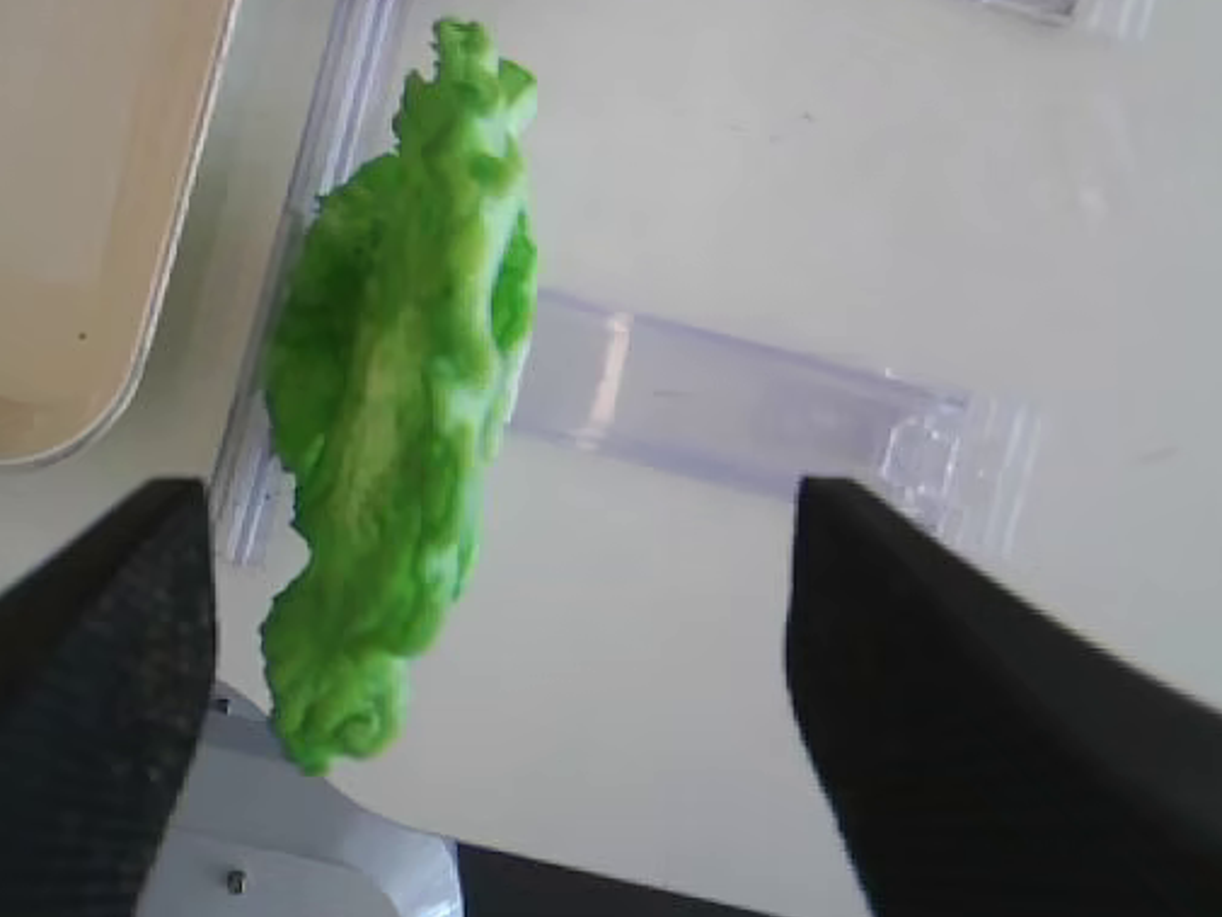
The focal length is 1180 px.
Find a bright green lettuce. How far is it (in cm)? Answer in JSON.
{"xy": [371, 400], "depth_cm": 20.9}
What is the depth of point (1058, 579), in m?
0.290
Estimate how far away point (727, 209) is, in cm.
27.8
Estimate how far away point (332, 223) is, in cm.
25.7
